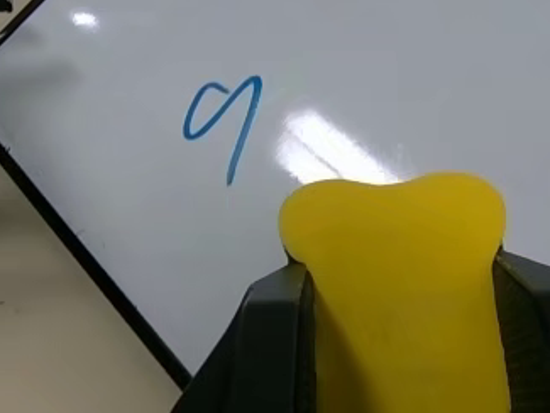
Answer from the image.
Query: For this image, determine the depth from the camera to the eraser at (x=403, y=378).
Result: 9.1 centimeters
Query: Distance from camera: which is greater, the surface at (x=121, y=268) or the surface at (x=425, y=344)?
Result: the surface at (x=121, y=268)
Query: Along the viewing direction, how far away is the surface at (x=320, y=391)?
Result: 9.3 centimeters
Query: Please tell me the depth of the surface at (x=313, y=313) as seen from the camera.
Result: 9.5 centimeters
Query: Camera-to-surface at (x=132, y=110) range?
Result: 22.0 centimeters
